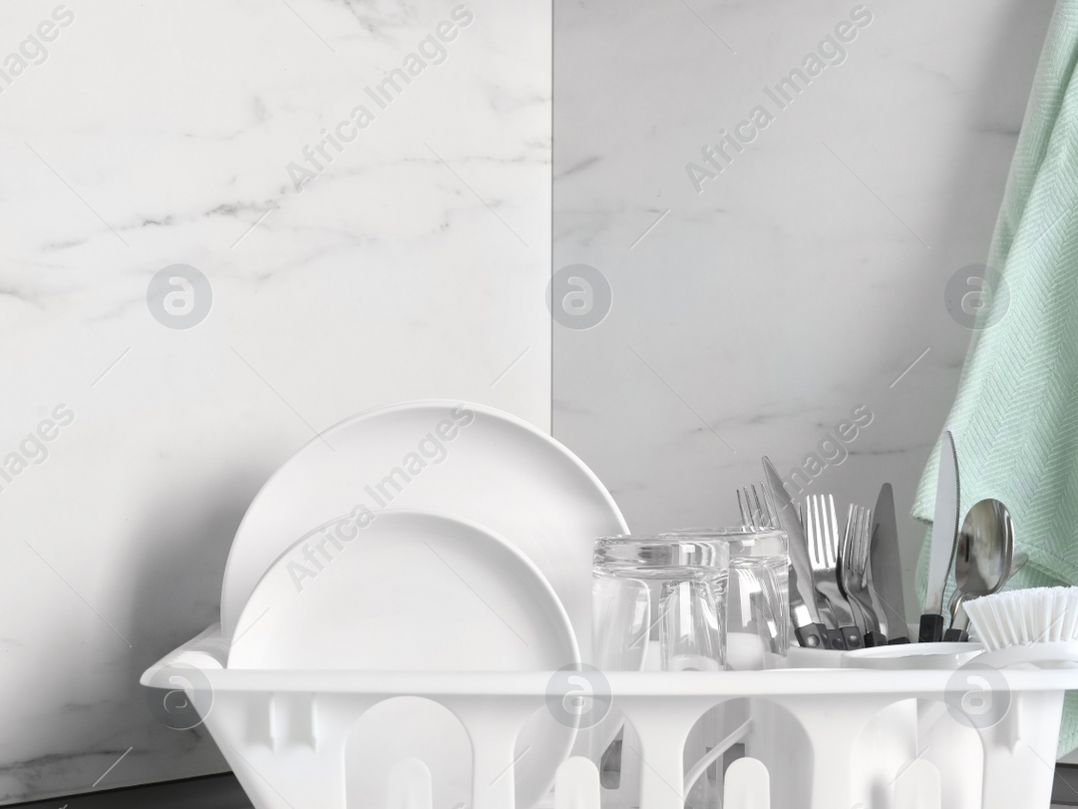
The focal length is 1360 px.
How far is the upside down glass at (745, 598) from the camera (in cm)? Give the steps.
Opposite edges: (729, 528), (729, 670)
Real size across the line of sight ≈ 8.6 cm
Apparent size = 670 - 528 = 142 px
Depth = focal length × real size / apparent size = 1360 × 8.6 / 142 = 82.4 cm
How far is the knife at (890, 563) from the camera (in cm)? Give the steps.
Opposite edges: (881, 487), (901, 643)
Real size across the line of sight ≈ 10.2 cm
Apparent size = √((901 - 881)² + (643 - 487)²) = 157 px
Depth = focal length × real size / apparent size = 1360 × 10.2 / 157 = 88.4 cm
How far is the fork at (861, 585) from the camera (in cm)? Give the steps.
Opposite edges: (850, 507), (868, 647)
Real size across the line of sight ≈ 9.2 cm
Apparent size = √((868 - 850)² + (647 - 507)²) = 141 px
Depth = focal length × real size / apparent size = 1360 × 9.2 / 141 = 88.7 cm
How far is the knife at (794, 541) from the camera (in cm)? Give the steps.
Opposite edges: (769, 459), (807, 646)
Real size across the line of sight ≈ 12.4 cm
Apparent size = √((807 - 769)² + (646 - 459)²) = 191 px
Depth = focal length × real size / apparent size = 1360 × 12.4 / 191 = 88.3 cm
